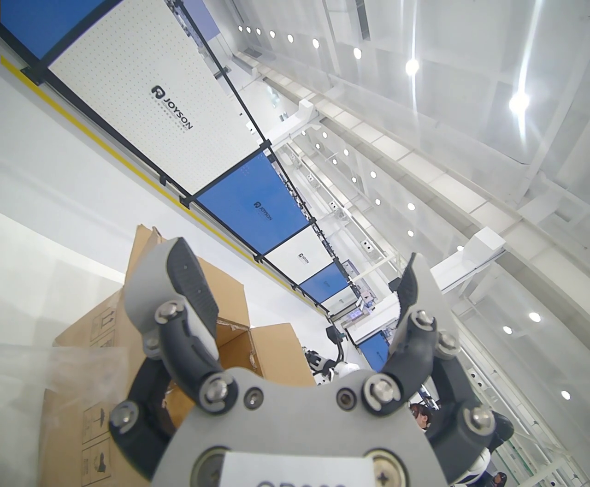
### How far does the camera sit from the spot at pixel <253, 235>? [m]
Roughly 3.25 m.

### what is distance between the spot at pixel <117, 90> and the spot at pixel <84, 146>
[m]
Estimated: 0.52 m.

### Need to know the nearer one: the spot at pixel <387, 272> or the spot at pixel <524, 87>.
The spot at pixel <524, 87> is closest.

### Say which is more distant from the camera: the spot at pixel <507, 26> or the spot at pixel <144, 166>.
The spot at pixel <507, 26> sits farther back.

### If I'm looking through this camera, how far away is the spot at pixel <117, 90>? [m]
Depth: 1.59 m.

